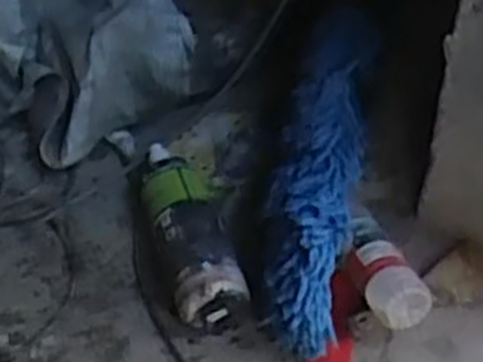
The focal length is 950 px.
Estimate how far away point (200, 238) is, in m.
1.10
